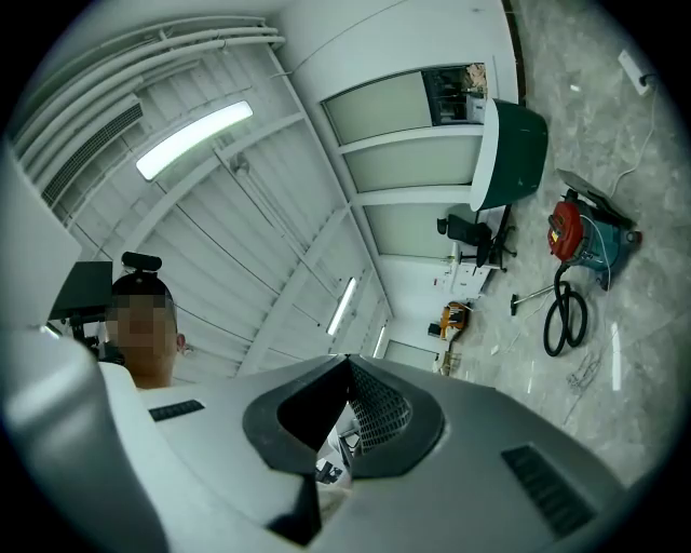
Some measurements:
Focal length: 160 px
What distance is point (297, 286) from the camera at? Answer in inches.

87.9 in from the camera.

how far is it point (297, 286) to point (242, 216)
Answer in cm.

About 114.0 cm apart.

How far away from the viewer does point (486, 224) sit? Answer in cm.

Maybe 213.1 cm.

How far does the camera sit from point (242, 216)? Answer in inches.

The depth is 63.4 in.

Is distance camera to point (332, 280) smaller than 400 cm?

yep

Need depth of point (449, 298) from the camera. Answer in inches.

Depth: 166.4 in.

